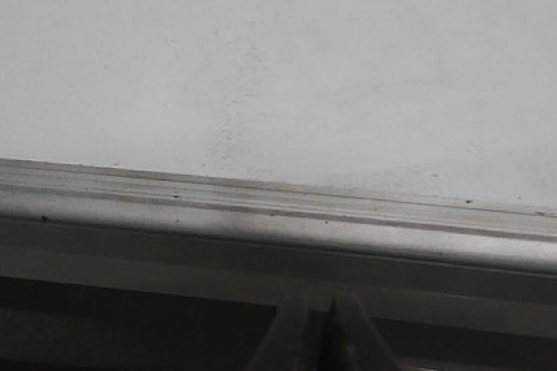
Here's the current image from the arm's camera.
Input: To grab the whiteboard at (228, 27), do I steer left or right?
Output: I'd say left.
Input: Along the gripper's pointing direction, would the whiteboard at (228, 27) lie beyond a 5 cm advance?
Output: yes
